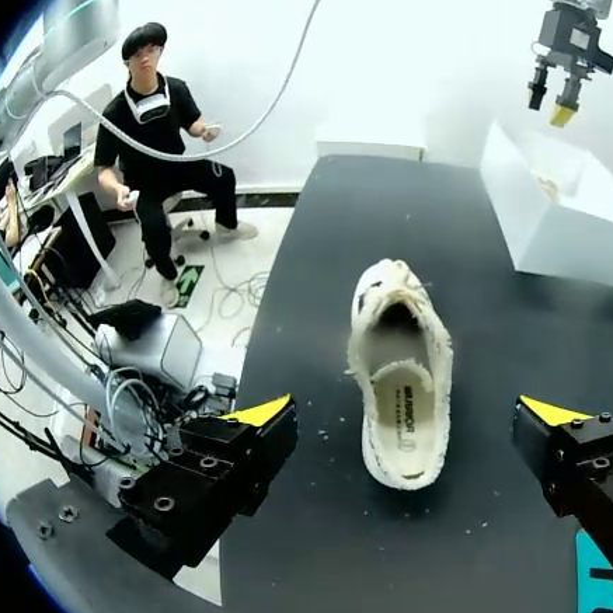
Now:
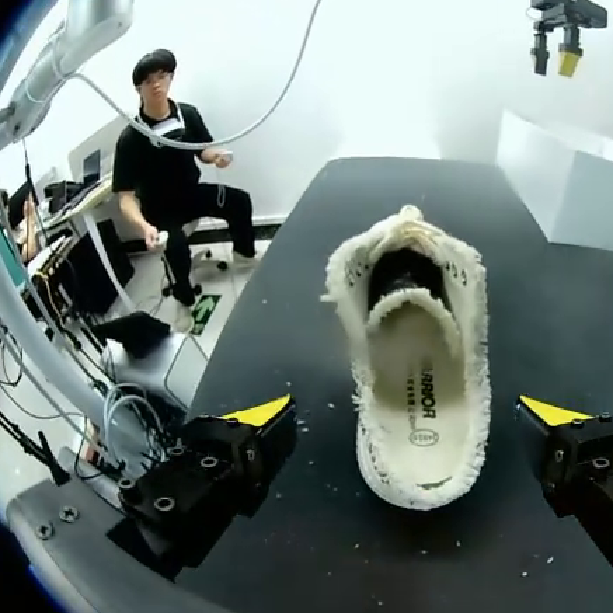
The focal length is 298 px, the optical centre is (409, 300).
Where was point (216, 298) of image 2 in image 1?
[199, 268]
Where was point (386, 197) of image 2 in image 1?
[375, 205]
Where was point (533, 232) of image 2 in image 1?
[503, 258]
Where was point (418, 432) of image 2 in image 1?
[403, 442]
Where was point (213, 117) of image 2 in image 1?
[202, 89]
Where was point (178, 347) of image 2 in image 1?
[171, 329]
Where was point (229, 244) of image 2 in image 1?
[211, 213]
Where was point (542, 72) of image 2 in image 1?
[535, 107]
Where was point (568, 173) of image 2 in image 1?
[542, 216]
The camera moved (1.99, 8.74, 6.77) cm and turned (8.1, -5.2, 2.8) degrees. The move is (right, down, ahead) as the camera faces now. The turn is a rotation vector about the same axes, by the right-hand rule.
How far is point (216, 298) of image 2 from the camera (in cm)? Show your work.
Same point in image 1: (199, 268)
Lens distortion: too large to triangulate
Estimated depth ≈ 131.0 cm
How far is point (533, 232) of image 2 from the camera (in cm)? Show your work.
Same point in image 1: (503, 258)
Lens distortion: too large to triangulate
Estimated depth ≈ 40.4 cm
